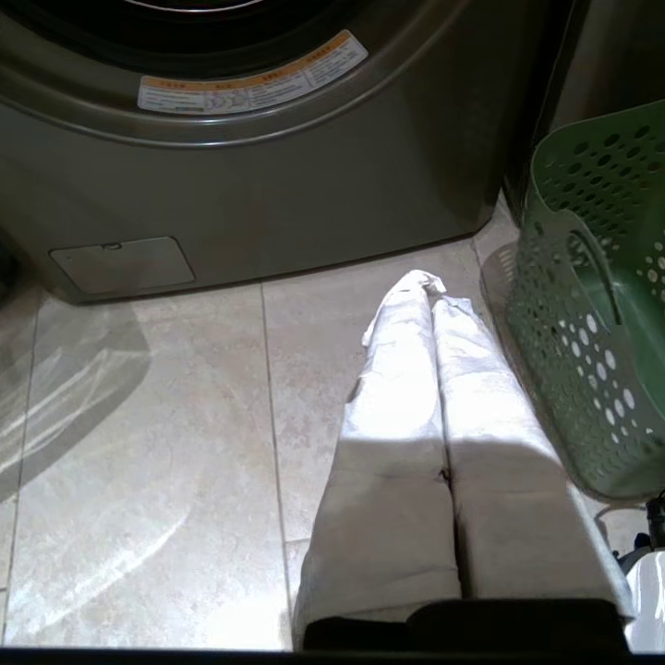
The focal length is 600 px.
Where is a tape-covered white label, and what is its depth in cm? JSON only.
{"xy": [236, 95], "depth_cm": 64.0}
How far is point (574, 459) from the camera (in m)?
0.76
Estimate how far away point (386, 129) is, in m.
0.69
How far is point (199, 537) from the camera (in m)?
0.75
